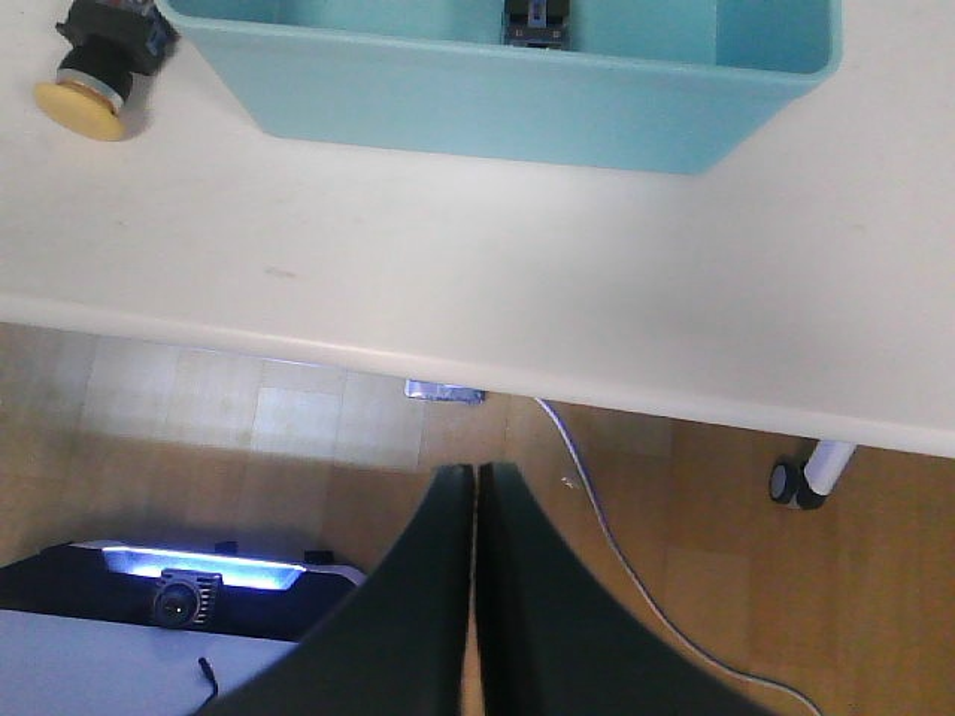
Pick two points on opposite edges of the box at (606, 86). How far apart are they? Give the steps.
True size ~ 21.7 cm
Edges: (229, 86), (812, 86)
Size in pixels = 812 - 229 = 583 px
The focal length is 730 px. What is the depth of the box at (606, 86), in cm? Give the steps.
Distance from the camera = focal length * true size / size in pixels = 730 * 21.7 / 583 = 27.2 cm
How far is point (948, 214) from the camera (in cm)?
35.6
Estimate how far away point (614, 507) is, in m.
1.095
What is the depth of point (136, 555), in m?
0.901
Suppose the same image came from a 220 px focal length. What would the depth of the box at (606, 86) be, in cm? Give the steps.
Distance from the camera = focal length * true size / size in pixels = 220 * 21.7 / 583 = 8.2 cm
